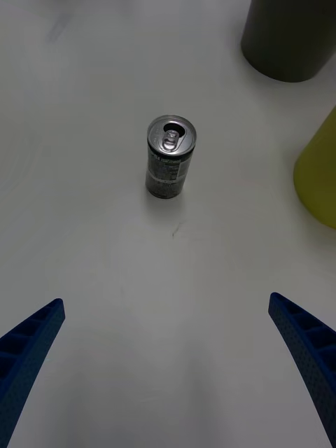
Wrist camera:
The can — how wide is it in reality?
A) 28 millimeters
B) 46 millimeters
B
